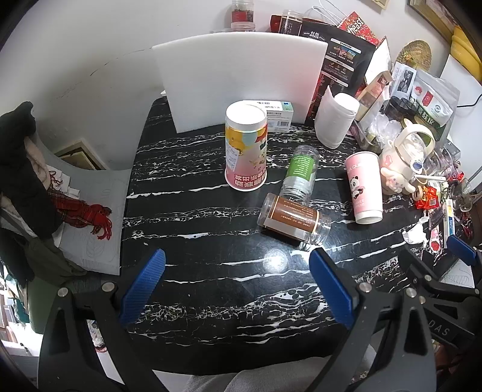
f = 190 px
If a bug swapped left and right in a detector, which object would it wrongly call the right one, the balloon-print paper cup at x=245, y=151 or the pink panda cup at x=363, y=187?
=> The balloon-print paper cup.
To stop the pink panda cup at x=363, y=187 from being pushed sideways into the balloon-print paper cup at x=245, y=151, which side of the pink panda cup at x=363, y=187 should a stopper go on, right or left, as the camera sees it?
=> Left.
